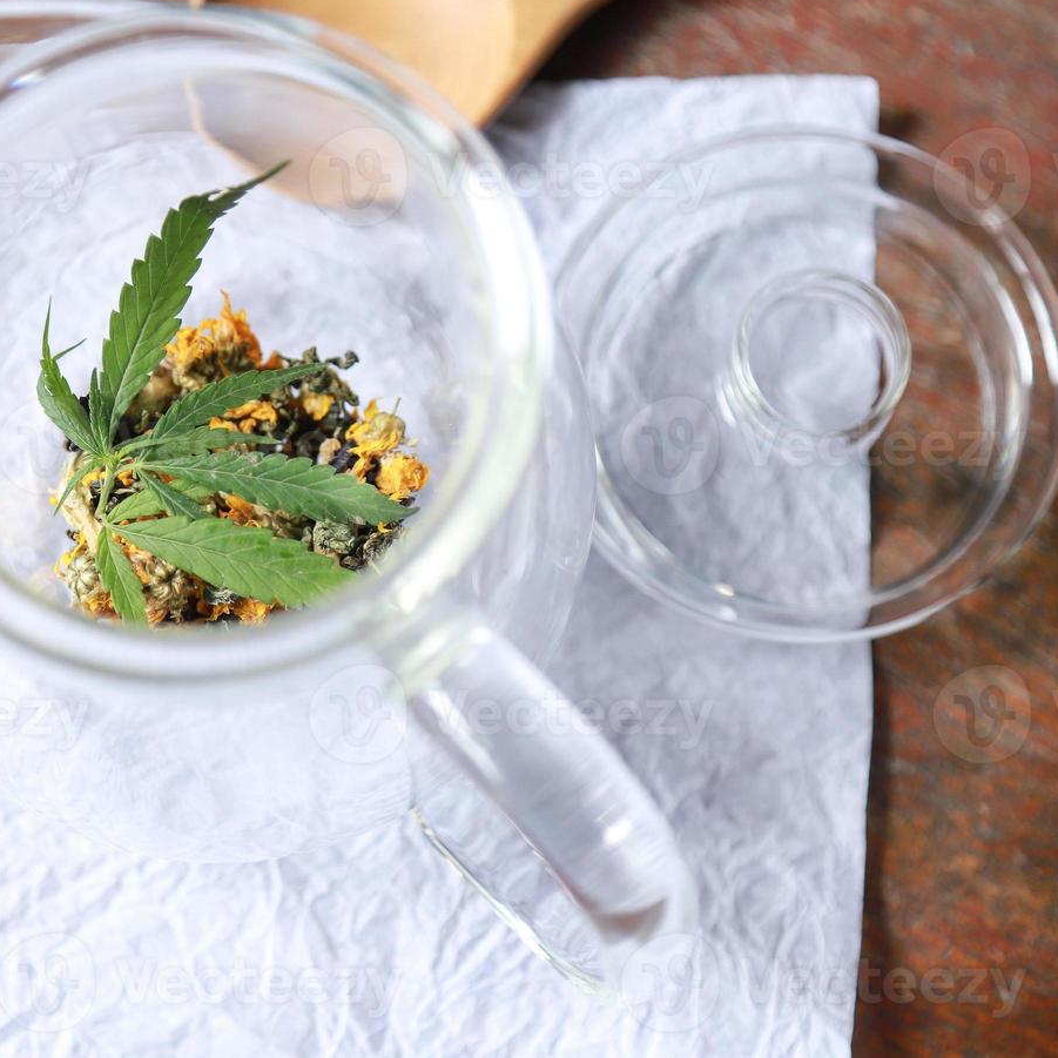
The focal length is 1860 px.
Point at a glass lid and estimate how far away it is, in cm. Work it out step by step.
Position in the image: (819, 383)
Edges: (706, 147), (931, 613)
Apparent span = sqrt((931 - 706)^2 + (613 - 147)^2) = 517 px
Real span ≈ 9.7 cm
Depth = focal length * real span / apparent span = 1860 * 9.7 / 517 = 34.9 cm
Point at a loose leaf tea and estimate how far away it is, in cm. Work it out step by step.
Position in the image: (209, 459)
Edges: (125, 287), (297, 604)
Apparent span = sqrt((297 - 125)^2 + (604 - 287)^2) = 361 px
Real span ≈ 5.3 cm
Depth = focal length * real span / apparent span = 1860 * 5.3 / 361 = 27.3 cm
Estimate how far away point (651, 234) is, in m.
0.354
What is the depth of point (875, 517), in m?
0.347
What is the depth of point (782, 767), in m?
0.334
